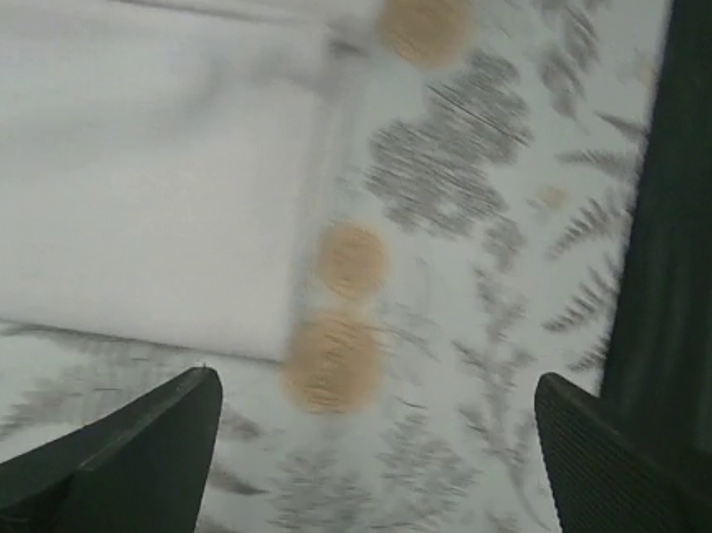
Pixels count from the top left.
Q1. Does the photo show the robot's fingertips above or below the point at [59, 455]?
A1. above

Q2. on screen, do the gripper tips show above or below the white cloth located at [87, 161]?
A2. below

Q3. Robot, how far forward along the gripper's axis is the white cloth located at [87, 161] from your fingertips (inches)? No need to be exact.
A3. 4 in

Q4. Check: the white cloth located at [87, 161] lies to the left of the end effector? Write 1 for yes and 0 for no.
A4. 1

